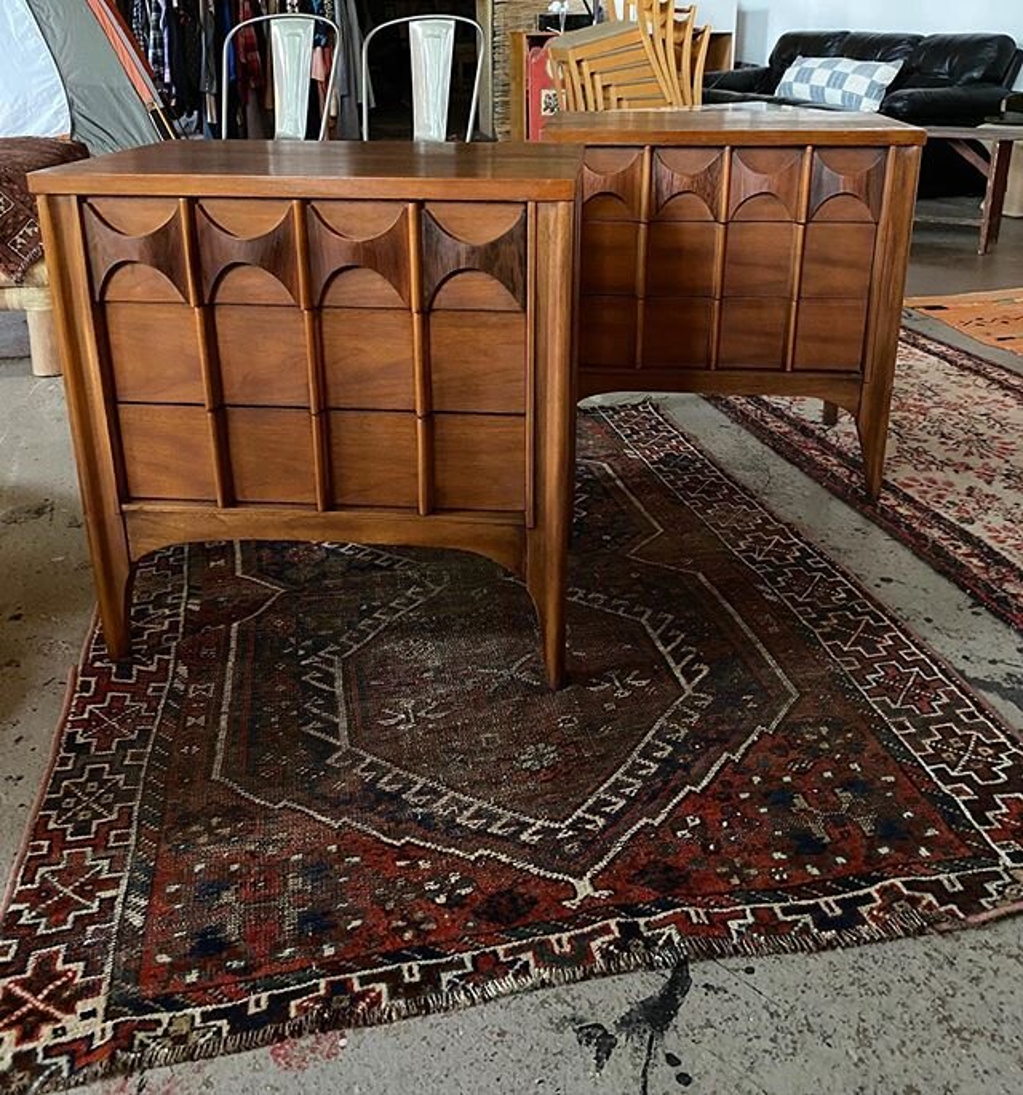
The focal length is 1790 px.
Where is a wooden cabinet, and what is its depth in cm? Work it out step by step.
Position in the image: (322, 349)
Edge pixels: (63, 320), (571, 378)
Apparent size = √((571 − 63)² + (378 − 320)²) = 511 px
Actual size ≈ 54.5 cm
Depth = focal length × actual size ÷ apparent size = 1790 × 54.5 ÷ 511 = 190.9 cm
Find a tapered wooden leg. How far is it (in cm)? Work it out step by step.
Position in the image: (555, 438)
Edge pixels: (550, 683), (560, 203)
Apparent size = √((560 − 550)² + (683 − 203)²) = 480 px
Actual size ≈ 50.8 cm
Depth = focal length × actual size ÷ apparent size = 1790 × 50.8 ÷ 480 = 189.4 cm
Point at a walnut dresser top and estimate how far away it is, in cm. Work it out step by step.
Position in the image: (328, 170)
Edge pixels: (35, 175), (577, 170)
Apparent size = √((577 − 35)² + (175 − 170)²) = 542 px
Actual size ≈ 56.8 cm
Depth = focal length × actual size ÷ apparent size = 1790 × 56.8 ÷ 542 = 187.6 cm
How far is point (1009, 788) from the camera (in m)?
1.819
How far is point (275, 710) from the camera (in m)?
1.931
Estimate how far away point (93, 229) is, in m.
1.870
